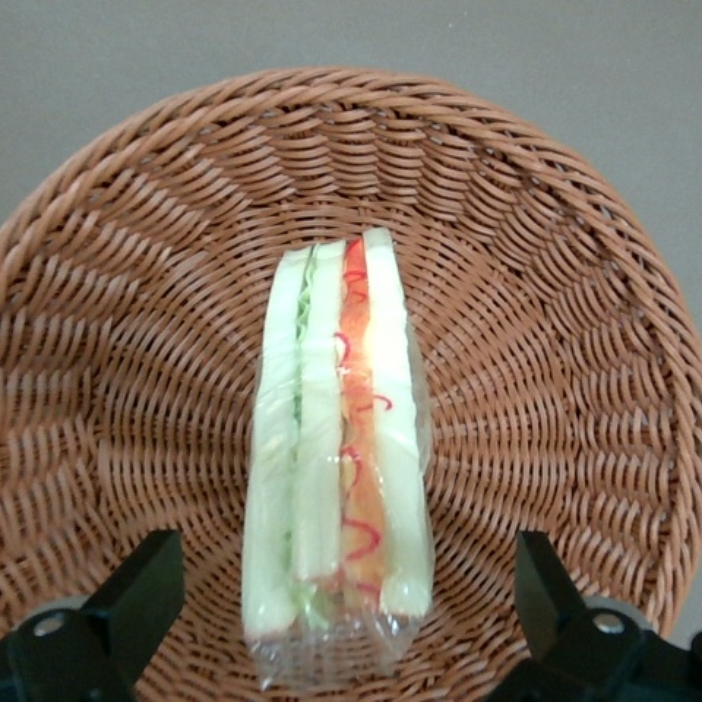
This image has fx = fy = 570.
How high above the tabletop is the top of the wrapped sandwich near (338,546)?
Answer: approx. 13.3cm
